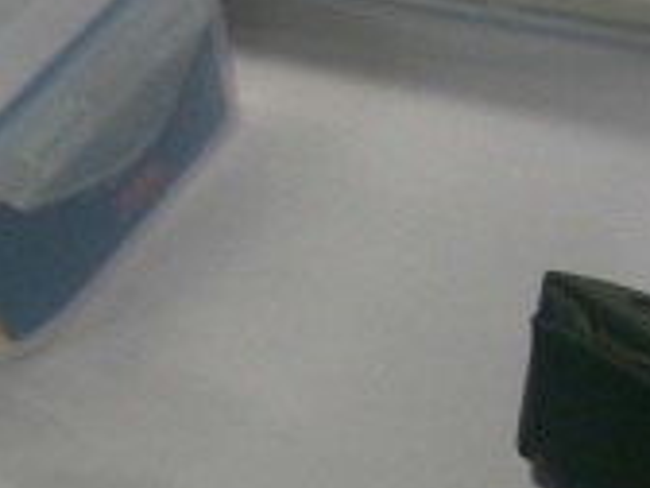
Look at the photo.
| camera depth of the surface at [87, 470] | 8 inches. |
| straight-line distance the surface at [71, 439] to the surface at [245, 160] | 4 inches. |
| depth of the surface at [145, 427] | 8 inches. |
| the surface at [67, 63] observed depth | 7 inches. |
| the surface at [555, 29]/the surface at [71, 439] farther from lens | The surface at [555, 29]. |
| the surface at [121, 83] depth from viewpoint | 8 inches. |
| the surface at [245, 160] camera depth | 10 inches. |
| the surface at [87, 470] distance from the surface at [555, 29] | 7 inches. |
